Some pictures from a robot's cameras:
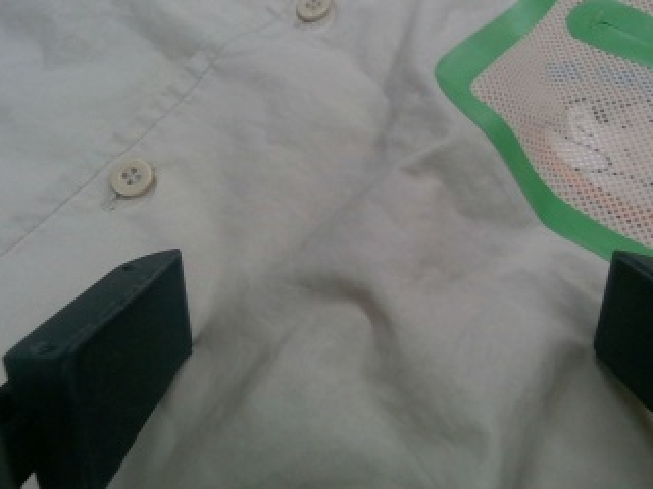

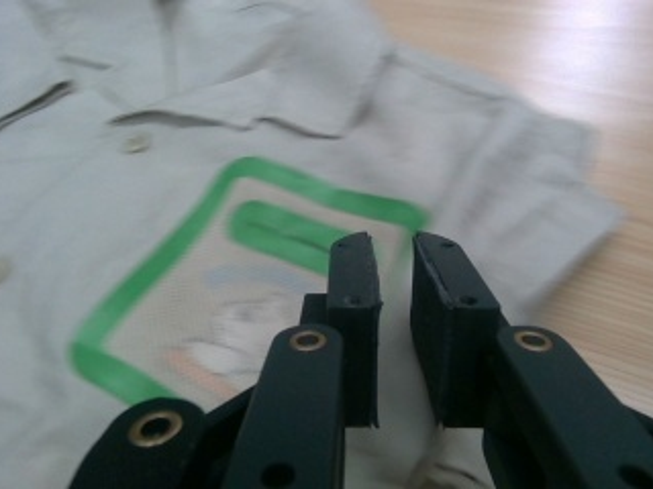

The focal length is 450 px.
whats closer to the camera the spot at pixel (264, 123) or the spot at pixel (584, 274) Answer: spot at pixel (584, 274)
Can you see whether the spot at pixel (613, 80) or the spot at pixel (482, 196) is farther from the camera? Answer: spot at pixel (613, 80)
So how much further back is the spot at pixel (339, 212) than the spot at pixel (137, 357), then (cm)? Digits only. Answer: 2.5
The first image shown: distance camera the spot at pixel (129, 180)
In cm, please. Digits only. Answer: 15.0
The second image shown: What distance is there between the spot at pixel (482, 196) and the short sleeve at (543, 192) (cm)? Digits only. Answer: 2.5
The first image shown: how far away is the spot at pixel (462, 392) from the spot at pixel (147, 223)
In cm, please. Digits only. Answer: 10.4
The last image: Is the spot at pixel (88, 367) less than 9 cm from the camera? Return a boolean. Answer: false
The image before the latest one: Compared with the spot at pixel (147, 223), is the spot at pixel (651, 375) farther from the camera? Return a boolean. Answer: false
